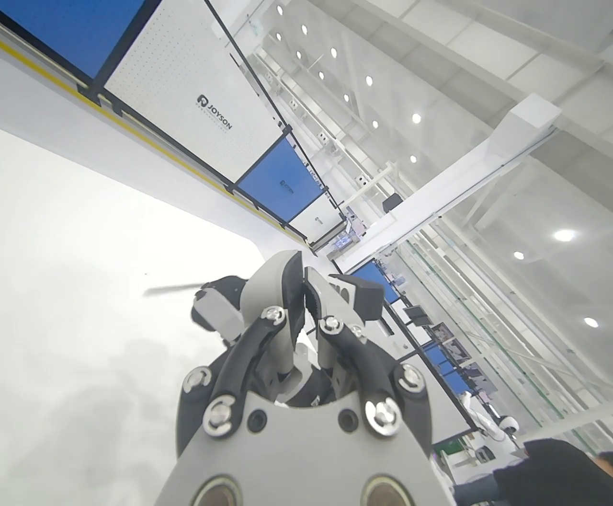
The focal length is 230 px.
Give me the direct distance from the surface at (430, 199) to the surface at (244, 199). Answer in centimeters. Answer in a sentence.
Measured in 3D, the distance from the surface at (430, 199) to the surface at (244, 199) is 264.2 centimeters.

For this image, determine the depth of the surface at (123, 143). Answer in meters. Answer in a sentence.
The depth of the surface at (123, 143) is 1.479 meters.

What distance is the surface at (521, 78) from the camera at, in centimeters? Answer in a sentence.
The surface at (521, 78) is at a depth of 231.4 centimeters.

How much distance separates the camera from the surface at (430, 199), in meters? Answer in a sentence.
The camera sees the surface at (430, 199) at a depth of 3.139 meters.

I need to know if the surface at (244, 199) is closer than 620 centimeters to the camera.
yes

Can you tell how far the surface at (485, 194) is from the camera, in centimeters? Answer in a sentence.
The distance from the camera to the surface at (485, 194) is 359.6 centimeters.

